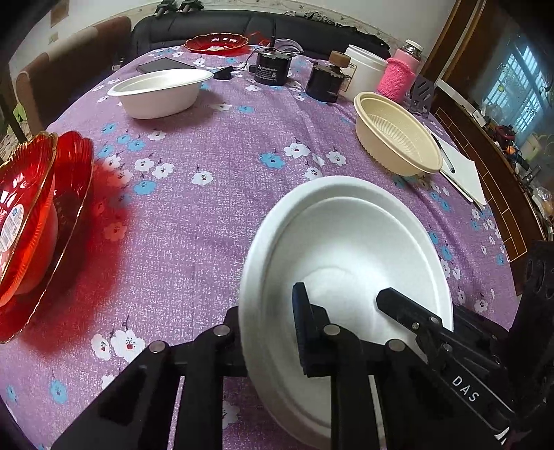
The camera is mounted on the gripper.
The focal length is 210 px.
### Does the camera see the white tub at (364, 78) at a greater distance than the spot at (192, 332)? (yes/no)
Yes

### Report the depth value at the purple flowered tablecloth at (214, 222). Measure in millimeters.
156 millimeters

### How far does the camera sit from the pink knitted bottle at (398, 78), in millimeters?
344 millimeters

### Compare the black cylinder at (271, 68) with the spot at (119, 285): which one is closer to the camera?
The spot at (119, 285)

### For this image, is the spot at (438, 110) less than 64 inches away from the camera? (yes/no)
Yes

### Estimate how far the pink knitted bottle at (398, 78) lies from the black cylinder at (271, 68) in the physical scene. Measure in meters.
0.325 meters

